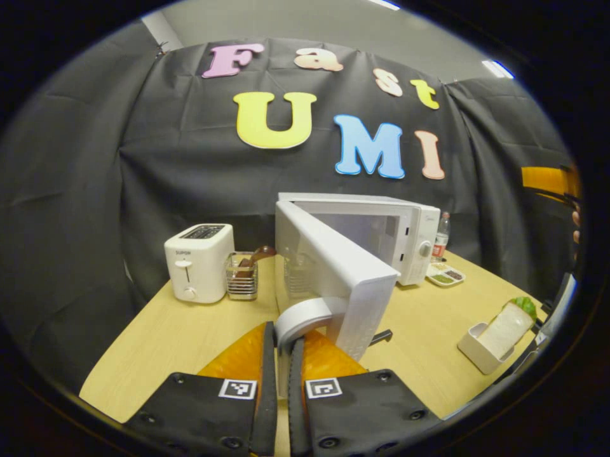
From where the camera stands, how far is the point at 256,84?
26.34 inches

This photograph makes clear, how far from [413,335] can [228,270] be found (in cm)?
46.8

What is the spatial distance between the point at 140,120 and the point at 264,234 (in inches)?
32.48

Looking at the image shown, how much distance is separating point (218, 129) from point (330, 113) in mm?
485

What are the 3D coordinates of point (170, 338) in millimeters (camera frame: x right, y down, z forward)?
(-260, 254, 283)

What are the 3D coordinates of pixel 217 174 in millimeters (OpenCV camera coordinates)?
(-329, -238, 703)

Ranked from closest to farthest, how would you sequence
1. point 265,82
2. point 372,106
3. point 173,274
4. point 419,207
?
point 173,274 → point 419,207 → point 265,82 → point 372,106

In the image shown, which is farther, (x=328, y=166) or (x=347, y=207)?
(x=328, y=166)

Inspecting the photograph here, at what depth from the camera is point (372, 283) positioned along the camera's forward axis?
0.099m

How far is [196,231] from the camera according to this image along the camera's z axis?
510 millimetres

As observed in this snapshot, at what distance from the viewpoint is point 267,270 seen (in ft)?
2.147

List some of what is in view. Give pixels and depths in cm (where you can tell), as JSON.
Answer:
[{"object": "white microwave", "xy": [380, 232], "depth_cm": 59.6}, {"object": "wooden table", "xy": [170, 336], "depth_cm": 29.1}, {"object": "wire utensil holder", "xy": [241, 277]}, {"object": "white toaster", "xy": [198, 262], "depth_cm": 39.4}, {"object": "small white tray", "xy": [483, 352]}, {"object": "plastic bottle", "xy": [440, 236], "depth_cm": 70.9}]

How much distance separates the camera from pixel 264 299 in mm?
480

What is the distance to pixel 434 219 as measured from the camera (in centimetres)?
48.8

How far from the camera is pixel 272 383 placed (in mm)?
64

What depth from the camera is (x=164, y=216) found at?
0.684 m

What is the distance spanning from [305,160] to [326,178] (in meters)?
0.118
